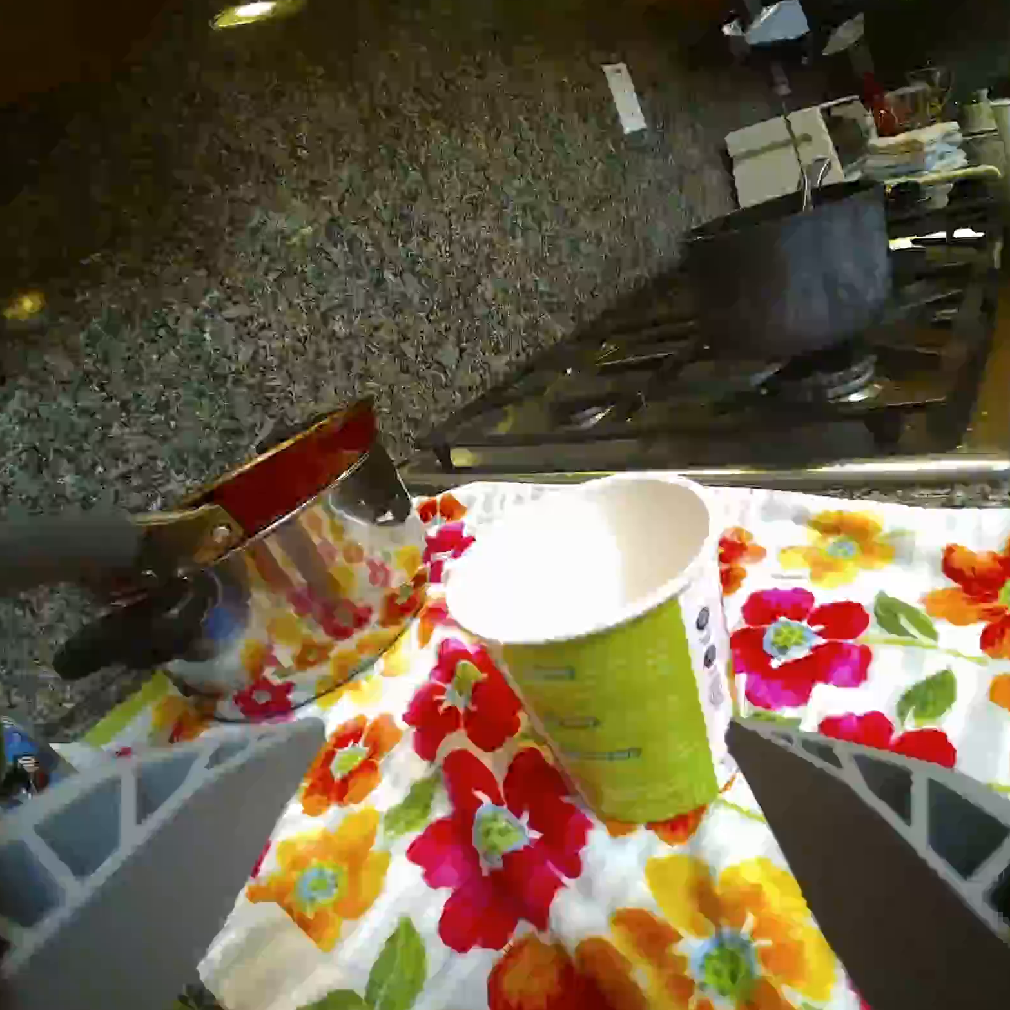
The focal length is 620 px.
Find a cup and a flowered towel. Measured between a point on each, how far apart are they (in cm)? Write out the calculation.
Cup: at (589, 589), depth ≈ 22.7 cm
Flowered towel: at (480, 984), depth ≈ 18.0 cm
Difference across the image ≈ 12.4 cm
Depth difference = 22.7 − 18.0 = 4.7 cm
Distance = √(difference across the image² + depth difference²) = √(12.4² + 4.7²) = 13.3 cm
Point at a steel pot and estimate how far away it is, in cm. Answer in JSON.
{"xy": [280, 580], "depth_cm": 31.2}
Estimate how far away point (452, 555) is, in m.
0.43
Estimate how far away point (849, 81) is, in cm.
167.3
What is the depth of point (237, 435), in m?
0.56
